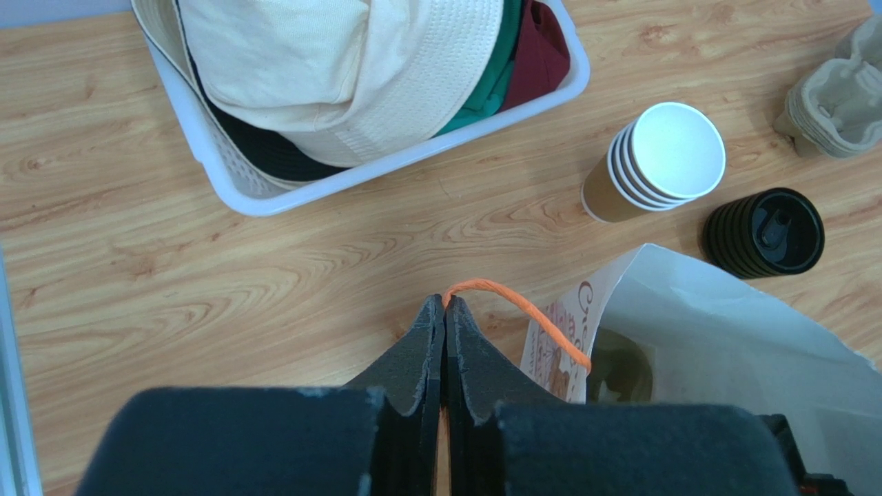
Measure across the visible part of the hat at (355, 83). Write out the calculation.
Actual size ≈ 20.2 cm
Endpoints: (205, 83), (477, 83)
Apparent size = 477 − 205 = 272 px
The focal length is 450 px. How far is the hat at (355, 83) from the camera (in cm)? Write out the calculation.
Depth = focal length × actual size / apparent size = 450 × 20.2 / 272 = 33.4 cm
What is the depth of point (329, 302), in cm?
43.8
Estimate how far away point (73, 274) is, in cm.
40.9
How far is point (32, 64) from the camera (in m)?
0.443
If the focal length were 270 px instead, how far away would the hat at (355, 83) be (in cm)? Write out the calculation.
Depth = focal length × actual size / apparent size = 270 × 20.2 / 272 = 20.1 cm
